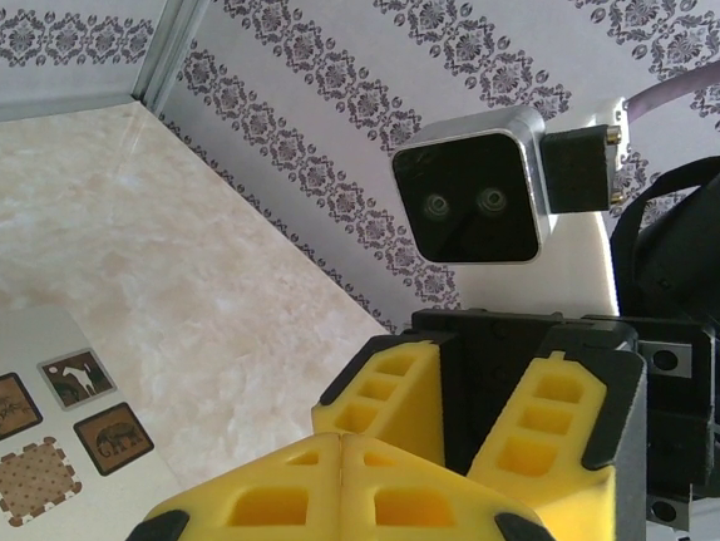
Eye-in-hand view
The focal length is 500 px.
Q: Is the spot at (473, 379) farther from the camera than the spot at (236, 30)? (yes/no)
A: No.
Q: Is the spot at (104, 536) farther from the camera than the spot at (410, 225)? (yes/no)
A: Yes.
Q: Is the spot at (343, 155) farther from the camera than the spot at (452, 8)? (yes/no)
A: Yes.
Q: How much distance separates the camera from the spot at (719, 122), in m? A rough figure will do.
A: 0.56 meters.
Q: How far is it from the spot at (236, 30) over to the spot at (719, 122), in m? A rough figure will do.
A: 0.62 meters.
